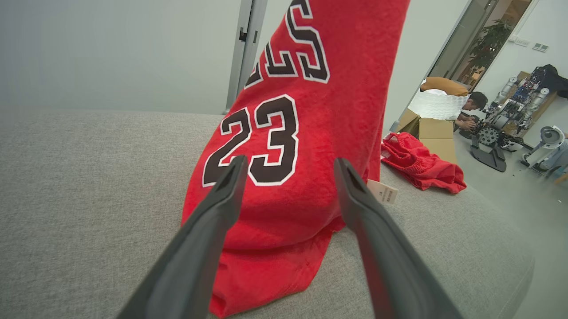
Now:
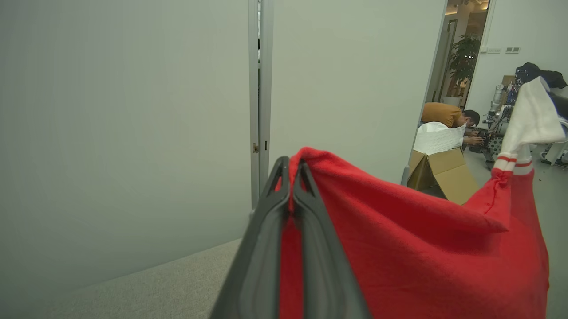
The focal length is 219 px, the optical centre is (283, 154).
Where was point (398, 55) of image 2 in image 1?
out of view
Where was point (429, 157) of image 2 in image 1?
[421, 119]
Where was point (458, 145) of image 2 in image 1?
[453, 118]
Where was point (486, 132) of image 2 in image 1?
[481, 121]
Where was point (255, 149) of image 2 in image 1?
[242, 37]
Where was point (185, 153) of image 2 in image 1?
[157, 7]
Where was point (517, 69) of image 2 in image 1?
[537, 67]
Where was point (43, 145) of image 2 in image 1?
out of view
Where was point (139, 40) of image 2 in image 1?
out of view
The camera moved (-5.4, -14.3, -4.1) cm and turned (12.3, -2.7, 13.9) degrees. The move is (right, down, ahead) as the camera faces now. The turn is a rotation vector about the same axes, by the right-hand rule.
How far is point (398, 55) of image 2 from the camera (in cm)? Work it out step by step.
In image 1: out of view, so can't triangulate
Depth by eye ≈ 89.8 cm
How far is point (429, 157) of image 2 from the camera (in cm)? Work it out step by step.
In image 1: (421, 119)
Lens distortion: small
Corrected for the turn = (421, 119) rotated by (-12.3, 2.7, -13.9) degrees = (425, 132)
Disparity in y = 132 - 157 = -25 px
Pixels from centre = 132 - 154 = -22 px
Depth = (focal length * move down - pixels from centre * move ahead) / disparity = (219 * (-14.3) - (-22) * (-4.1)) / (-25) = (-3131.7 - 90.2) / (-25) = -3221.9 / (-25) = 128.9 cm
